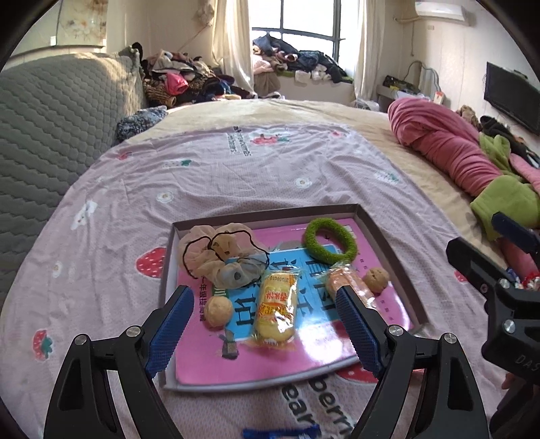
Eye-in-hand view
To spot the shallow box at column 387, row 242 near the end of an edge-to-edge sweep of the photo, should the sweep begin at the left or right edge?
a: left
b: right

a

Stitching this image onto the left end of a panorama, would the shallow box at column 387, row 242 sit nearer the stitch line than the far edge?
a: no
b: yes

b

